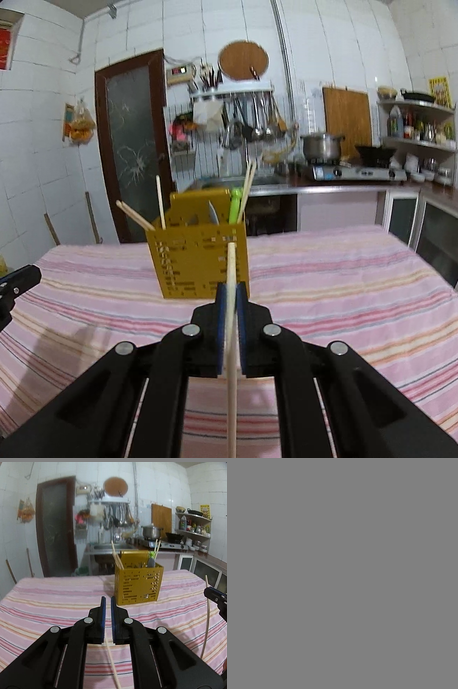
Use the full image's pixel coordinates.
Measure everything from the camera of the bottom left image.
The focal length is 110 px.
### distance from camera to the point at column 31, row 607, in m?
0.290 meters.

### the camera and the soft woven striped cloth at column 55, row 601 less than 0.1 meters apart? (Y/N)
N.

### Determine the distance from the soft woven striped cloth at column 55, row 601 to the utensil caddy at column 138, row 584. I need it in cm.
29.2 centimeters.

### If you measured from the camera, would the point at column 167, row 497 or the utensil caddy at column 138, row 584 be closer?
The utensil caddy at column 138, row 584.

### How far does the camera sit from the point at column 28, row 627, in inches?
8.5 inches.

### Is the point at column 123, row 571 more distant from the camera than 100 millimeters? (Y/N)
Y.

